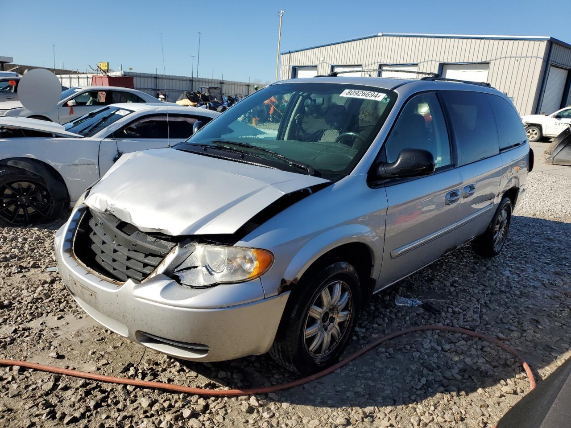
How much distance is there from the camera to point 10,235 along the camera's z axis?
4.84 metres

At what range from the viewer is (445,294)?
4.11m

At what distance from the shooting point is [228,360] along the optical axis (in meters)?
2.60

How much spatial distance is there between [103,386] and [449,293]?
307 cm

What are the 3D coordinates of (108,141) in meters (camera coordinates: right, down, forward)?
(-2.23, -0.91, 5.53)

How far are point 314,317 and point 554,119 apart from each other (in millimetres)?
20454

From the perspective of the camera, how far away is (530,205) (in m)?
8.30

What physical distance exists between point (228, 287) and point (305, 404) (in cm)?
91

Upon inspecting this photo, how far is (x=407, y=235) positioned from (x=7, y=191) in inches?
176

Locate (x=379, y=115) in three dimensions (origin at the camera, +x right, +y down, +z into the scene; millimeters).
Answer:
(674, -706, 3145)

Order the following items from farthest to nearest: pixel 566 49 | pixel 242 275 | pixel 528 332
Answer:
1. pixel 566 49
2. pixel 528 332
3. pixel 242 275

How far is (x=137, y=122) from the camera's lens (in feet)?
19.2

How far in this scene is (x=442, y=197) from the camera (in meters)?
3.47

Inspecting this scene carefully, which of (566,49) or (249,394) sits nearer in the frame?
(249,394)

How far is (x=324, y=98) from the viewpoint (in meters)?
3.46

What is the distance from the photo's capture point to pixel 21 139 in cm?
511

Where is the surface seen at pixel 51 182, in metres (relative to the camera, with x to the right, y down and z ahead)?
(-2.73, -0.37, 5.14)

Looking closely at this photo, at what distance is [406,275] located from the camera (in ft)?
11.5

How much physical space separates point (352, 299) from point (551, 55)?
80.1 ft

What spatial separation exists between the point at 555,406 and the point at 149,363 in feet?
7.17

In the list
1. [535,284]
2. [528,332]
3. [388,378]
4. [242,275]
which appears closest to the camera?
[242,275]

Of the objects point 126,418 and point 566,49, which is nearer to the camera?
point 126,418

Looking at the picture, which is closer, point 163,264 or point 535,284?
point 163,264
